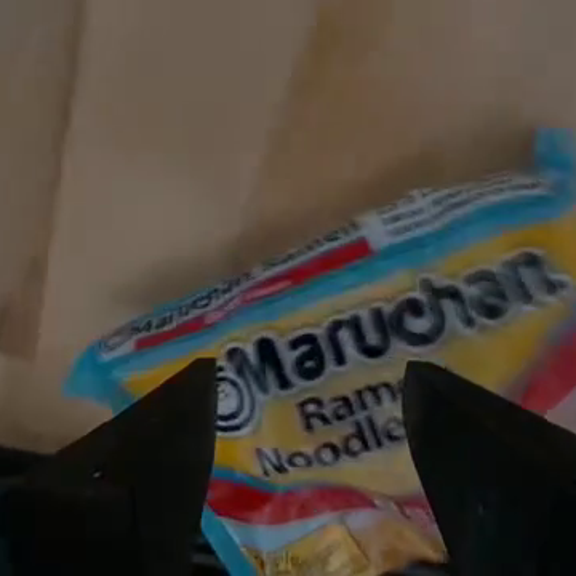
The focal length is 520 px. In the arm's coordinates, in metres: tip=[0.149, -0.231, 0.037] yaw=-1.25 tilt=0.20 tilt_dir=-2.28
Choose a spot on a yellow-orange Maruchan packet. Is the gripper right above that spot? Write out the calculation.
Yellow-orange Maruchan packet: at (396, 320)
Going straight down, the gripper lands at: (297, 312)
Offset right in the image ≈ 0.026 m
Offset up in the image ≈ -0.002 m
Image right, in the arm's axes = (cos(yaw), sin(yaw)) = (cos(-1.25), sin(-1.25)) = (0.315, -0.949)
Image up, in the arm's axes = (-sin(yaw), cos(yaw)) = (0.949, 0.315)
Move = offset right × image right + offset up × image up = 0.026 × (0.315, -0.949) + (-0.002) × (0.949, 0.315) = (0.006, -0.025) m
New position = tip + move = (0.149, -0.231) + (0.006, -0.025) = (0.155, -0.256) m
Length of the move = √(0.006² + (-0.025)²) = 0.026 m
Lined up (within 0.02 m)? 0.026 ≥ 0.02, so no
